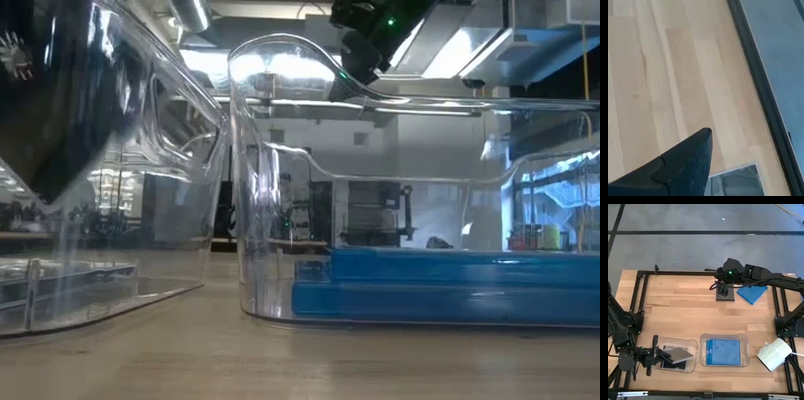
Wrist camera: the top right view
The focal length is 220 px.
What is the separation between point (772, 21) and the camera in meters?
1.790

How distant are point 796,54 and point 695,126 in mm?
1606

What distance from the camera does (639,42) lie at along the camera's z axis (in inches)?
15.74

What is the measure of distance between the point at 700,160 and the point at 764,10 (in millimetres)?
1944

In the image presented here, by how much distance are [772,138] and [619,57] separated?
292 millimetres

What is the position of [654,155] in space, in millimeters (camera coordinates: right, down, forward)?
(-74, 84, 334)

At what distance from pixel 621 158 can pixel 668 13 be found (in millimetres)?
274

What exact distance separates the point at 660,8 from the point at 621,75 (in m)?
0.157

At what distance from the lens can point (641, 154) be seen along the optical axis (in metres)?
0.331

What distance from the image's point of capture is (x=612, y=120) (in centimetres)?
34.1

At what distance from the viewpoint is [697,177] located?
0.088 metres

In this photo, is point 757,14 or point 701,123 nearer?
point 701,123

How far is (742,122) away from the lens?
15.18 inches

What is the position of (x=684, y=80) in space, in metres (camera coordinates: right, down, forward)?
(-0.036, -0.029, 0.392)

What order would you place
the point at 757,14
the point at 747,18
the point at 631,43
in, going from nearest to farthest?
1. the point at 631,43
2. the point at 747,18
3. the point at 757,14

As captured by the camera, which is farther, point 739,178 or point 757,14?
point 757,14

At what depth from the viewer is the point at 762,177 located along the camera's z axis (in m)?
0.356

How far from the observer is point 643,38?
1.327 feet

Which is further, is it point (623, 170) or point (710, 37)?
point (710, 37)

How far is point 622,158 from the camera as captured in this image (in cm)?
32.4

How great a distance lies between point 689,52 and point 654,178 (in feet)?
1.211

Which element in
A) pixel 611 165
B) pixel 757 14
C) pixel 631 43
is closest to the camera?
pixel 611 165

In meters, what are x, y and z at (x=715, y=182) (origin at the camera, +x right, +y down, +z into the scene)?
(0.015, 0.128, 0.336)
